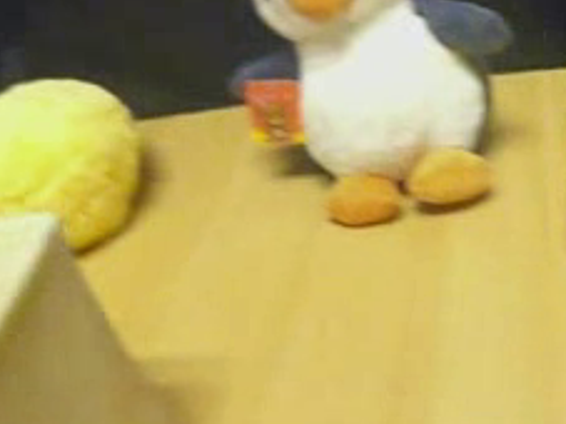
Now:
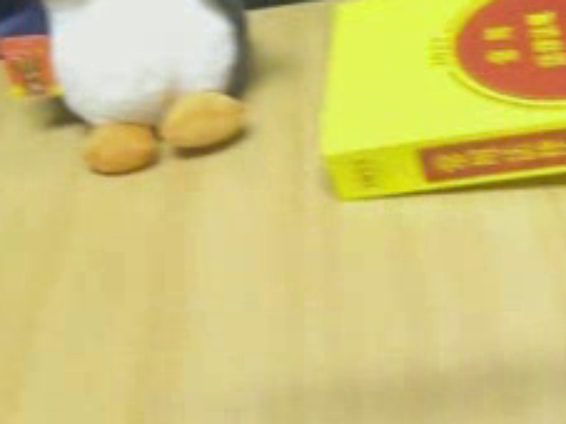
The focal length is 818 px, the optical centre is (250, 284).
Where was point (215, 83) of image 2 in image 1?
[464, 141]
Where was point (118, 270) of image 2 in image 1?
[365, 320]
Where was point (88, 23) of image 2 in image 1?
[342, 70]
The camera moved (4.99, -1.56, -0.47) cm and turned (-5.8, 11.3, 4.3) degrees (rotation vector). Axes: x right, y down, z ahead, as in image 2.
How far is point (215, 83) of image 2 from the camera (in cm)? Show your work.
Same point in image 1: (464, 141)
Lens distortion: too large to triangulate
Depth: about 50.5 cm
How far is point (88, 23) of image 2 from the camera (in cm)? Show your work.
Same point in image 1: (342, 70)
Lens distortion: too large to triangulate
Depth: about 47.4 cm
